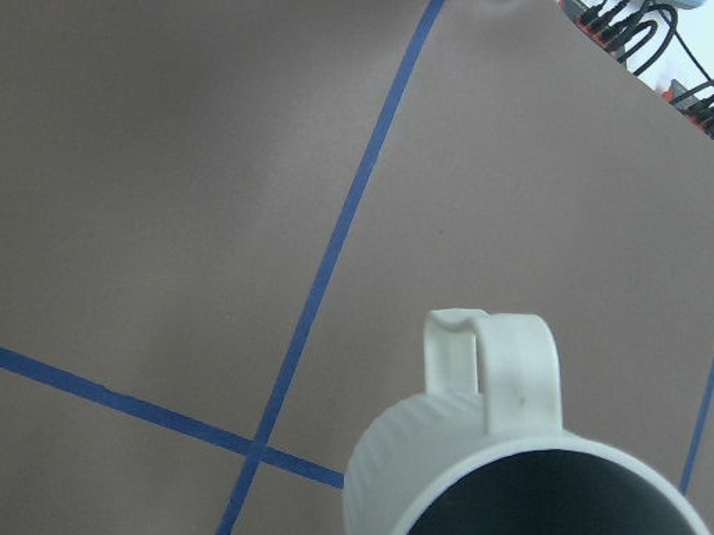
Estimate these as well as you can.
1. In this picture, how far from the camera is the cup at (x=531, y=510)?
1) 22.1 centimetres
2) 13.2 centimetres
1)
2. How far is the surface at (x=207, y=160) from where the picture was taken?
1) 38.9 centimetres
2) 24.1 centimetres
1)
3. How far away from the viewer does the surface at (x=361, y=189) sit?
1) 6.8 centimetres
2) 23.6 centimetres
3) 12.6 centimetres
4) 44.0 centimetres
4)
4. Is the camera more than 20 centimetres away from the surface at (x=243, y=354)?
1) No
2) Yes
2)
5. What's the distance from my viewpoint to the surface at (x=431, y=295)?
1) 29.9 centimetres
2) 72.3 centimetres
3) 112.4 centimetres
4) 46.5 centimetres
4)
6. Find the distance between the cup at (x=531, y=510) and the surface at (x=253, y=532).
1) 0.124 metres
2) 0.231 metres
2)
